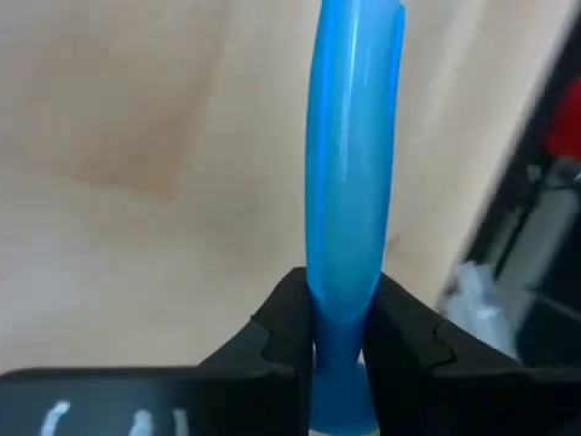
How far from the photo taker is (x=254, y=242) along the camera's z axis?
0.134 m

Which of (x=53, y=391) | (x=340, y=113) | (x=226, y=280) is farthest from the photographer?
(x=226, y=280)

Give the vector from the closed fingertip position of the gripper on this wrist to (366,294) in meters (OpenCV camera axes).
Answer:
(0.002, -0.003, -0.024)

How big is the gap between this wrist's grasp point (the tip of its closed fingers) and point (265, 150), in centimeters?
4.9

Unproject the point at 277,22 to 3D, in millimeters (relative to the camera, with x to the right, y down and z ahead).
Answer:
(-4, -56, 112)

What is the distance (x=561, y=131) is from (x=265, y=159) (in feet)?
0.529

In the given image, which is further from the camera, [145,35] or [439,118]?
[439,118]

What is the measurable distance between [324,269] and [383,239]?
0.014m

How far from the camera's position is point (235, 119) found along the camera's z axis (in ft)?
0.381

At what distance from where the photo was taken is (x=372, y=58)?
0.073 m

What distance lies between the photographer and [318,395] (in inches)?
3.51

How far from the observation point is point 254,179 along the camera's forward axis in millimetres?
126

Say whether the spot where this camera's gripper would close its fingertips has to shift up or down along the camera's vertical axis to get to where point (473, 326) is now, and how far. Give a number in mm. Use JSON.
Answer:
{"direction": "down", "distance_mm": 32}

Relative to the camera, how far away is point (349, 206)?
0.079 m

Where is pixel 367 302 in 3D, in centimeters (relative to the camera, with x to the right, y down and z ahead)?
(1.7, 1.8, 8.5)

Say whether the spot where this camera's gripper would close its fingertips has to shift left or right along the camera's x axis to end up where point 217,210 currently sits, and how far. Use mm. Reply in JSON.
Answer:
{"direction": "left", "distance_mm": 37}

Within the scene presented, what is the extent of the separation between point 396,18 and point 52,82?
7.9cm

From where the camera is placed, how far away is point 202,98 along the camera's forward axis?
11.0 cm

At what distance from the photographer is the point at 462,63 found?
146 millimetres

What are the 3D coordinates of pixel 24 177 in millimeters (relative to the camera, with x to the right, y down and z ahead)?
(-65, -10, 99)

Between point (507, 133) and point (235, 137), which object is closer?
point (235, 137)

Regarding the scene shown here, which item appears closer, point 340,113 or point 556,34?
point 340,113

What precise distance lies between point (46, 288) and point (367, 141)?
0.095 metres

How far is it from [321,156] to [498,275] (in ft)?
0.567

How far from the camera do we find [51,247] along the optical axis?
0.107 m

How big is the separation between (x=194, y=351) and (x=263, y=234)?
0.048 meters

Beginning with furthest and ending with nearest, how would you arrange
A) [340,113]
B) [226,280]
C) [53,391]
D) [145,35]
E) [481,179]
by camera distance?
[481,179] > [226,280] > [145,35] > [340,113] > [53,391]
